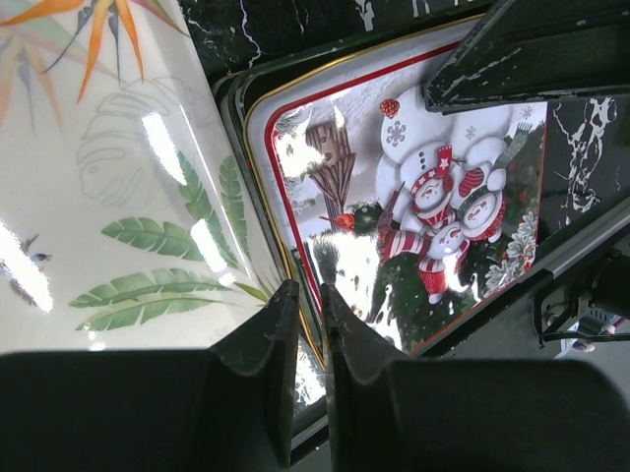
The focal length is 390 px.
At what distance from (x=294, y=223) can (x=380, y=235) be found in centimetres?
4.7

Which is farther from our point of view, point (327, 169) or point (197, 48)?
point (197, 48)

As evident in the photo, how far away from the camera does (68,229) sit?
0.18 metres

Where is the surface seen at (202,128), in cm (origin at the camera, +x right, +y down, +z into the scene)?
(-5.6, -5.5, 18.8)

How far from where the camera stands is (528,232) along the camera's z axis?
0.25m

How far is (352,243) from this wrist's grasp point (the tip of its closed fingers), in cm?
3.9

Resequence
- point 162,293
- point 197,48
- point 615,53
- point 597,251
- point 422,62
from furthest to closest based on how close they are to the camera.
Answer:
1. point 597,251
2. point 162,293
3. point 197,48
4. point 422,62
5. point 615,53

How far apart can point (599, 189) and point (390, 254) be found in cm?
32.2

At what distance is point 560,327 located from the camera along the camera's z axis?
1.329 feet

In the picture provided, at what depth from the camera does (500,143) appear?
0.681 feet

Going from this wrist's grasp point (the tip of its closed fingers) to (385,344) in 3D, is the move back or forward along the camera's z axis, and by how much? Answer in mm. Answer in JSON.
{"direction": "back", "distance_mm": 63}

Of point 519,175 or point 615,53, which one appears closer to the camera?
point 615,53

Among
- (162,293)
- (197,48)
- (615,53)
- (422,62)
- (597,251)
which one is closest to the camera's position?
(615,53)

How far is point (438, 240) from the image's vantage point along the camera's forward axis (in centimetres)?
20.8

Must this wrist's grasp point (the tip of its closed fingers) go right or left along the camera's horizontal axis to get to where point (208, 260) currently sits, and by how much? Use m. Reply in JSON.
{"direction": "left", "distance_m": 0.058}

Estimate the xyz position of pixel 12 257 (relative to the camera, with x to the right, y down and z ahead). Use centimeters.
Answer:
(-13.6, 0.8, 16.9)

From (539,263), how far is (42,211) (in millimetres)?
420

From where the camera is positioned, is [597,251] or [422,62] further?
[597,251]

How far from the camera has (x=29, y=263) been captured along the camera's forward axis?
173 mm

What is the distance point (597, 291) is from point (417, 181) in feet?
1.10

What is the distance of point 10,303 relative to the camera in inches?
6.84

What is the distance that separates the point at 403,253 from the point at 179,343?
13.6 cm

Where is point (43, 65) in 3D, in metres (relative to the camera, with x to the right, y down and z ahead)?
(-0.112, -0.072, 0.157)

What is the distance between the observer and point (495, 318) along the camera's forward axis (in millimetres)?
365

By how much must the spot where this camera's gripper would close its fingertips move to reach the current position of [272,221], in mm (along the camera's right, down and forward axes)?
(-17, -27, 13)

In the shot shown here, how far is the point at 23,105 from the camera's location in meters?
0.16

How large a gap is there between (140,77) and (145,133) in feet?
0.08
